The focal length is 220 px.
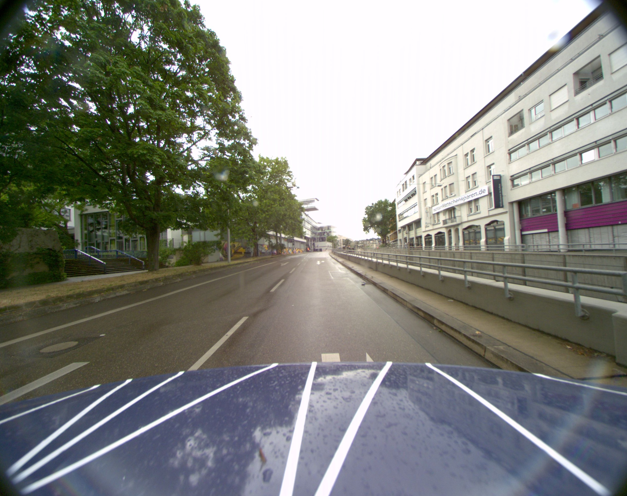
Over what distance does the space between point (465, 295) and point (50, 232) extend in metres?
22.9

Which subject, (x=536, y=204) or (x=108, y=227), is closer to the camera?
(x=536, y=204)

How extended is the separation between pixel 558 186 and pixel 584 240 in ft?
17.1

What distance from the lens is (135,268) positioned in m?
22.6

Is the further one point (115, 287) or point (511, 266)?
point (511, 266)

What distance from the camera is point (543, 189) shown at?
21791 millimetres

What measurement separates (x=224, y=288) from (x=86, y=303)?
4460 mm

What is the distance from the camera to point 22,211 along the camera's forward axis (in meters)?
8.07

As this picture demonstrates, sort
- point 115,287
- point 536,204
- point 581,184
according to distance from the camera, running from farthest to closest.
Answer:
point 536,204
point 581,184
point 115,287

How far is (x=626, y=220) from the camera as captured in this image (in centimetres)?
1660

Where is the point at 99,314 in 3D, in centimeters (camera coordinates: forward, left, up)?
(651, 627, -194)

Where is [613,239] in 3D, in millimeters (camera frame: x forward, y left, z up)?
(17460, -23802, 630)

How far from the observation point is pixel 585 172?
18.3 metres

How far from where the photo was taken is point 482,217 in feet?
97.1

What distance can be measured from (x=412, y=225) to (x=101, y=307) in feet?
193

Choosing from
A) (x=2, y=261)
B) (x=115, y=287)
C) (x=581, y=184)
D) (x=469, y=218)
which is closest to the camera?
(x=115, y=287)

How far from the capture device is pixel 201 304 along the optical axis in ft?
23.5

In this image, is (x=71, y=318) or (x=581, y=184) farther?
(x=581, y=184)

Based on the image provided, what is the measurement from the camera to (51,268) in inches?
568

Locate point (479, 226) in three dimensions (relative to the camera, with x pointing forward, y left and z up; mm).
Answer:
(30975, -23294, 2960)

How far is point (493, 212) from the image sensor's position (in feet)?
91.6

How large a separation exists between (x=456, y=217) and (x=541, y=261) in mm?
26521

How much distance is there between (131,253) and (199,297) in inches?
907
